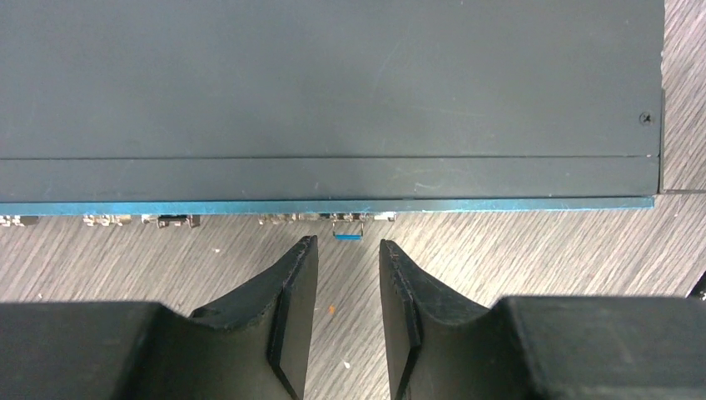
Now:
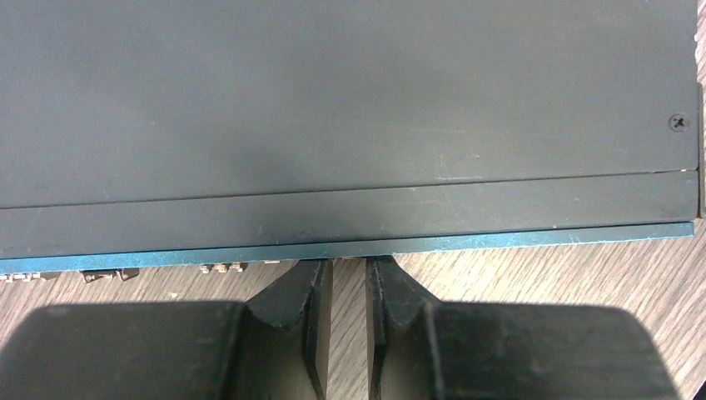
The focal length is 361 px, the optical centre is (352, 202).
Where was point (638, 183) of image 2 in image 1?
[614, 164]
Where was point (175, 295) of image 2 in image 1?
[218, 250]
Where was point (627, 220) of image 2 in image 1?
[605, 192]
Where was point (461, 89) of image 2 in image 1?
[483, 82]
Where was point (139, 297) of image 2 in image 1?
[185, 252]
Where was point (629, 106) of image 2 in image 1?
[610, 103]
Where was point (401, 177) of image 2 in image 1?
[433, 149]
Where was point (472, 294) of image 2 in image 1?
[474, 259]
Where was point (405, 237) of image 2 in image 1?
[433, 198]
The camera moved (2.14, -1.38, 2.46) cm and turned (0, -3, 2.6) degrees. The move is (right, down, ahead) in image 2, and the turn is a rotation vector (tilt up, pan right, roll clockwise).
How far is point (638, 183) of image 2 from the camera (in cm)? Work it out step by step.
Match in image 1: (614, 164)
Lens distortion: small
Corrected for the turn = (614, 164) rotated by (0, 3, -2.6) degrees = (642, 150)
Parallax in y = 150 - 183 = -33 px
Pixels from centre = 150 - 202 = -52 px
Depth = (focal length · move down - pixels from centre · move ahead) / parallax = (361 · (-1.38) - (-52) · 2.46) / (-33) = (-498.18 - (-127.92)) / (-33) = -370.26 / (-33) = 11.2 cm
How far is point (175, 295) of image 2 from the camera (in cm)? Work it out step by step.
Match in image 1: (218, 250)
Lens distortion: small
Corrected for the turn = (218, 250) rotated by (0, 3, -2.6) degrees = (241, 255)
Parallax in x = 241 - 175 = 66 px
Pixels from centre = 241 - 352 = -111 px
Depth = (focal length · move right - pixels from centre · move ahead) / parallax = (361 · 2.14 - (-111) · 2.46) / 66 = (772.54 - (-273.06)) / 66 = 1045.6 / 66 = 15.8 cm
